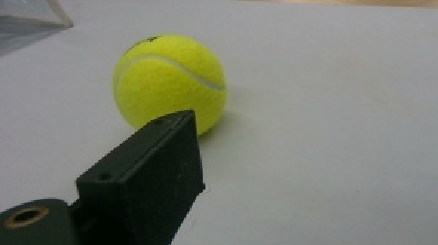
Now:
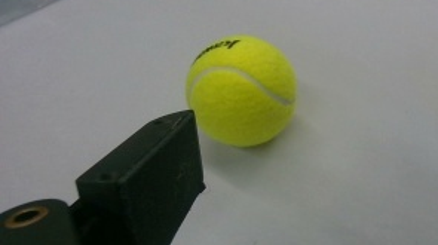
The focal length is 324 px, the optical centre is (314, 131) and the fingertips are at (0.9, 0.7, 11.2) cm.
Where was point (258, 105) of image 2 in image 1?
[183, 87]
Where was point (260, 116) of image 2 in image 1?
[187, 98]
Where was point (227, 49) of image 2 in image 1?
[149, 42]
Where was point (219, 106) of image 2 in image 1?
[144, 92]
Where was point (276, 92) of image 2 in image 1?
[202, 75]
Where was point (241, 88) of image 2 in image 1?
[164, 71]
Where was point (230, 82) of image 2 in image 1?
[153, 67]
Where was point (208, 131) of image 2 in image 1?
[138, 120]
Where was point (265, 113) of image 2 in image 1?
[191, 95]
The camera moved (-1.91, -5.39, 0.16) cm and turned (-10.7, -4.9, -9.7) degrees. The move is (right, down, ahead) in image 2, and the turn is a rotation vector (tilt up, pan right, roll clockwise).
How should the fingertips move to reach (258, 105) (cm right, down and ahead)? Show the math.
Same point in image 1: (183, 87)
Lens distortion: small
Corrected for the turn = (183, 87) rotated by (10.7, 4.9, 9.7) degrees = (223, 6)
Parallax in y = 6 - 105 = -99 px
Pixels from centre = 6 - 131 = -125 px
Depth = (focal length × move down - pixels from centre × move ahead) / parallax = (324 × (-5.39) - (-125) × 0.16) / (-99) = (-1746.36 - (-20)) / (-99) = -1726.36 / (-99) = 17.4 cm
Right of the camera = (x - centre x) × depth / focal length = (258 - 314) × 17.4 / 324 = -3.0 cm
Down from the camera = (y - centre y) × depth / focal length = (105 - 131) × 17.4 / 324 = -1.4 cm
From the fingertips = (right, down, depth) - fingertips = (-3.0, -1.4, 17.4) - (0.9, 0.7, 11.2) = (-3.9, -2.1, 6.2) cm
Between the fingers? no
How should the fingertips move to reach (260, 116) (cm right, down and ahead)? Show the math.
Same point in image 1: (187, 98)
Lens distortion: small
Corrected for the turn = (187, 98) rotated by (10.7, 4.9, 9.7) degrees = (226, 18)
Parallax in y = 18 - 116 = -98 px
Pixels from centre = 18 - 131 = -113 px
Depth = (focal length × move down - pixels from centre × move ahead) / parallax = (324 × (-5.39) - (-113) × 0.16) / (-98) = (-1746.36 - (-18.08)) / (-98) = -1728.28 / (-98) = 17.6 cm
Right of the camera = (x - centre x) × depth / focal length = (260 - 314) × 17.6 / 324 = -2.9 cm
Down from the camera = (y - centre y) × depth / focal length = (116 - 131) × 17.6 / 324 = -0.8 cm
From the fingertips = (right, down, depth) - fingertips = (-2.9, -0.8, 17.6) - (0.9, 0.7, 11.2) = (-3.8, -1.5, 6.4) cm
Between the fingers? no
